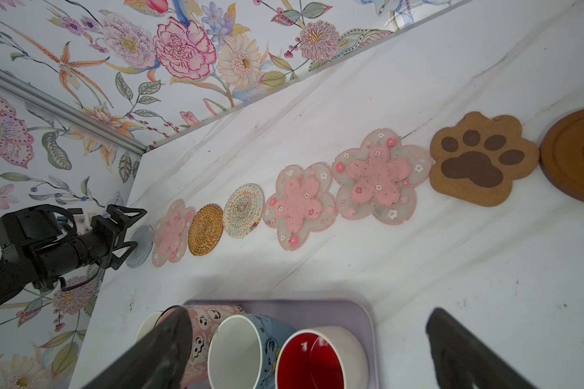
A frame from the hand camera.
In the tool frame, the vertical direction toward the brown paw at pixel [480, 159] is down.
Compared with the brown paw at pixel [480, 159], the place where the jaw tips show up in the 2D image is lower.
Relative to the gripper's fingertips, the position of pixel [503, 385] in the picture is lower.
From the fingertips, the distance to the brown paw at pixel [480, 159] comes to 327 mm.
